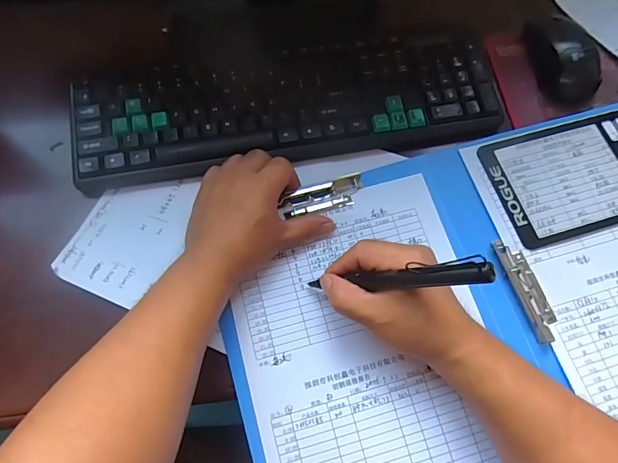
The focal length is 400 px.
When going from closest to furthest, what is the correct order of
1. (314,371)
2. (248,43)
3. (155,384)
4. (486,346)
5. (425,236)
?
(155,384), (486,346), (314,371), (425,236), (248,43)

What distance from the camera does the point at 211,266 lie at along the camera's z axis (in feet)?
0.983

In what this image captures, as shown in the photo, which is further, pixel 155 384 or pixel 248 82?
pixel 248 82

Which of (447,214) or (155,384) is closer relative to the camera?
(155,384)

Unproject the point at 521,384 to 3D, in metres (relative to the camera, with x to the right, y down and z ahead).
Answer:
(0.148, 0.106, 0.278)

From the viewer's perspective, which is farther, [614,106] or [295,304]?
[614,106]

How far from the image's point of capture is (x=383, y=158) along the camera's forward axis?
0.410 m

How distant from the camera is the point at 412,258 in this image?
0.961 feet

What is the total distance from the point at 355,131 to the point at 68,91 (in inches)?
11.45

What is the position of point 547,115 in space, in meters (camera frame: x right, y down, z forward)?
(0.261, -0.128, 0.440)

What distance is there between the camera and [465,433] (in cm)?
32.9

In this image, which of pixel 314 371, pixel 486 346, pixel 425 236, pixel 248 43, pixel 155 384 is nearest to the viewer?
pixel 155 384

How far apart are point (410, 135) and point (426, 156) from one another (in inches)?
1.06

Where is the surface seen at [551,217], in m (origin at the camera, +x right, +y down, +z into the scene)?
(0.237, -0.014, 0.393)

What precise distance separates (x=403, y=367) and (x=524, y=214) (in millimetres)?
192

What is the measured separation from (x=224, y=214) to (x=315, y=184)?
0.106 metres

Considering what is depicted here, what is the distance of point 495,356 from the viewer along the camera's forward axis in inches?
11.38

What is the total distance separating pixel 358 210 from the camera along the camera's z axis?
391mm

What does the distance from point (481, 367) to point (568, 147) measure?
272 millimetres

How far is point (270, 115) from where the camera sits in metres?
0.401

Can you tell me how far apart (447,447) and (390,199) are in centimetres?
22.1

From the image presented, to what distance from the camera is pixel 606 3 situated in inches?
19.65

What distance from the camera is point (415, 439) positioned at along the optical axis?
326mm
